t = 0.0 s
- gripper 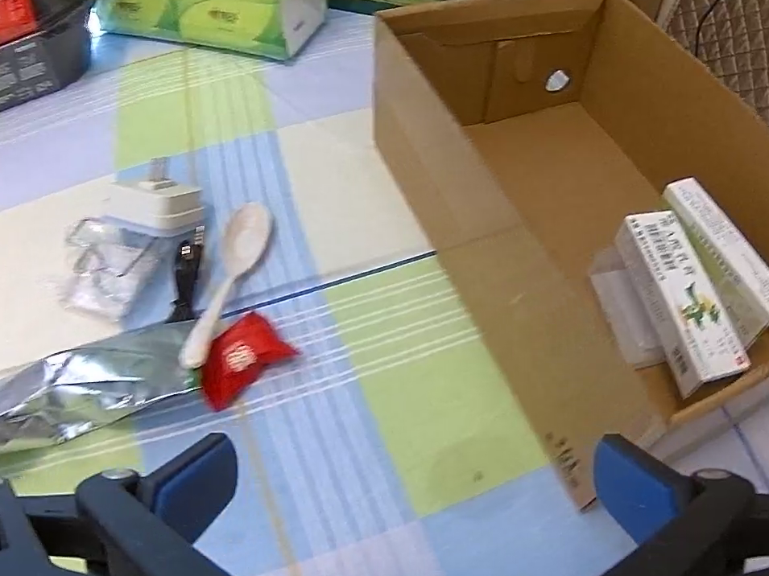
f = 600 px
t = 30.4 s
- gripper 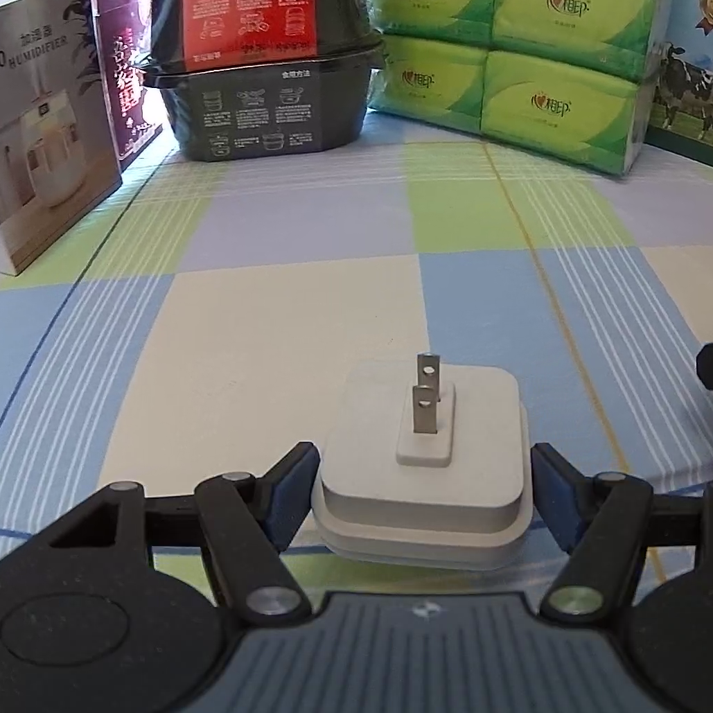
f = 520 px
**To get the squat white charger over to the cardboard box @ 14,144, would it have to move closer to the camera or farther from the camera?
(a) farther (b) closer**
a

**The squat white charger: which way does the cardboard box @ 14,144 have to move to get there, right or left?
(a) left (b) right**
b

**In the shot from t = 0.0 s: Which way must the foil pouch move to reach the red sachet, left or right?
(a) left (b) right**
b

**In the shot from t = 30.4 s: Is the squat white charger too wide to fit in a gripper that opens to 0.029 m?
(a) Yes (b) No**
a

